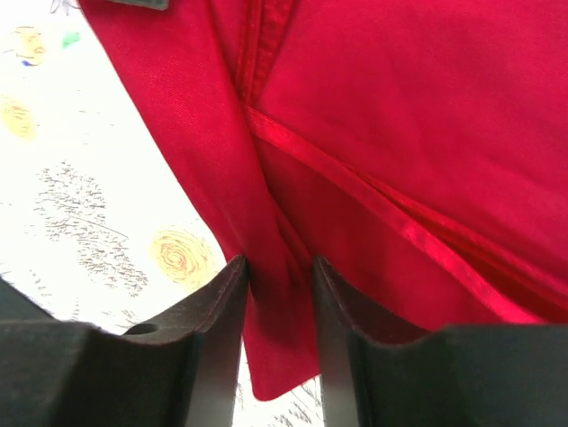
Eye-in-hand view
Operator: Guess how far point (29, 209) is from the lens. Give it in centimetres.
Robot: 19.8
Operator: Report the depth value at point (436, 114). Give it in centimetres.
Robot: 12.1
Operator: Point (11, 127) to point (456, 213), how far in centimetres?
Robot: 21.4
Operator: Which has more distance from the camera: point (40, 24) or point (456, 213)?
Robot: point (40, 24)
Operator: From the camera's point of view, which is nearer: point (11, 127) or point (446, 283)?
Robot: point (446, 283)
